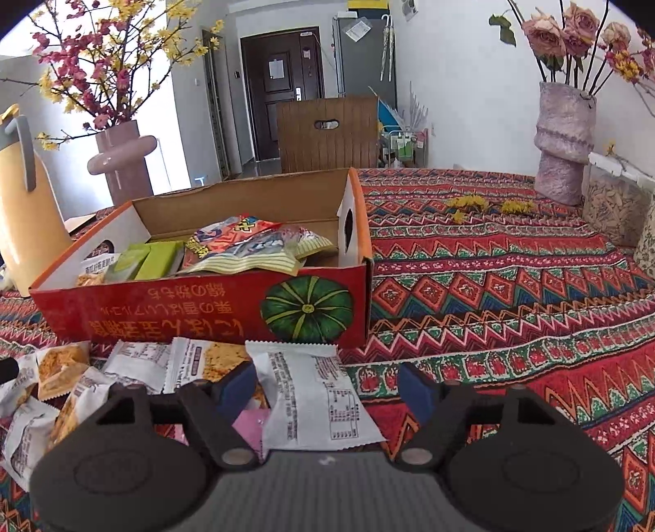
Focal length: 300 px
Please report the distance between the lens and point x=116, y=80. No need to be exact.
33 cm.
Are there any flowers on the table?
Yes, there are flowers in vases on the table.
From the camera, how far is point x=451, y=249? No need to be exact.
31 cm.
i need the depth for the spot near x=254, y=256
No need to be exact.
18 cm.
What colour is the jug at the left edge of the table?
The jug is pale yellow.
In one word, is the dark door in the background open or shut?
Shut
